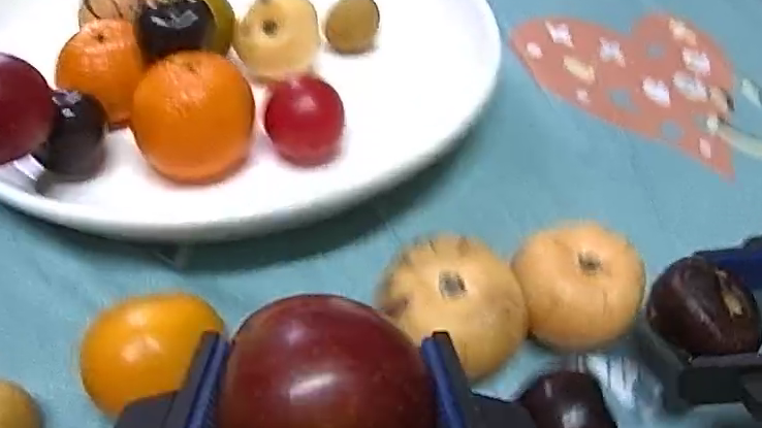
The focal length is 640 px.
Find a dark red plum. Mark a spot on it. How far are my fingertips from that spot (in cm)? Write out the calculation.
Where the fingertips would meet: at (321, 349), depth ≈ 13.1 cm
Dark red plum: at (325, 403), depth ≈ 9.3 cm
Forward = object depth − fingertip depth = 9.3 − 13.1 = -3.8 cm
Right of the fingertips ≈ 0.1 cm
Down from the fingertips ≈ -0.1 cm
Distance = √(forward² + right² + down²) = √((-3.8)² + 0.1² + (-0.1)²) = 3.8 cm
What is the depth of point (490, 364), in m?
0.171
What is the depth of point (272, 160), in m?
0.242
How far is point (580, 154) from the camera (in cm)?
26.1
